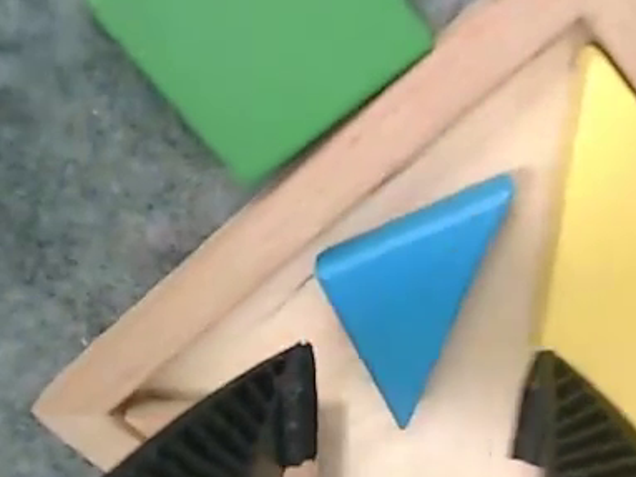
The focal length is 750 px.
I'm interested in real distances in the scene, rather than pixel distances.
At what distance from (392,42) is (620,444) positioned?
0.215 ft

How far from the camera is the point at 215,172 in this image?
12.7 cm

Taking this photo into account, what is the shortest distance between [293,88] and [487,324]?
5.4 cm

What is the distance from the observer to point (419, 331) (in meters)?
0.128

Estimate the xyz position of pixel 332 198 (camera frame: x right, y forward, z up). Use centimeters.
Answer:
(0.2, 12.3, 0.7)

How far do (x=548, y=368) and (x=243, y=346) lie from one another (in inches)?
2.14

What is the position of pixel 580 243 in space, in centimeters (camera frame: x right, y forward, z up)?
(4.2, 11.7, -0.1)

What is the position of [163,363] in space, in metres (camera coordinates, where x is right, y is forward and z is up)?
(-0.028, 0.137, -0.022)

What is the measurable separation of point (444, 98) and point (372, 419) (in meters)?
0.063

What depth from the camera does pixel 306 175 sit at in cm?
12.2

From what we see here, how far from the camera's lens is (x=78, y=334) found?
14.1 centimetres

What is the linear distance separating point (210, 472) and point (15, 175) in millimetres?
64

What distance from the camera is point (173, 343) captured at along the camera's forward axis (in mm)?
135

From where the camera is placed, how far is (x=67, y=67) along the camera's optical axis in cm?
12.2

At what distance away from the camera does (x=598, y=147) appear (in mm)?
112

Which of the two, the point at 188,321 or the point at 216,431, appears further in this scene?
the point at 188,321

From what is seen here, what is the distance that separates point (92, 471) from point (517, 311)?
3.55 inches

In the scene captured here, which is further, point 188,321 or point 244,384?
point 188,321

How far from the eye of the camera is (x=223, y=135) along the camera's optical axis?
0.385ft

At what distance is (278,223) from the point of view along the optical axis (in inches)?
4.94
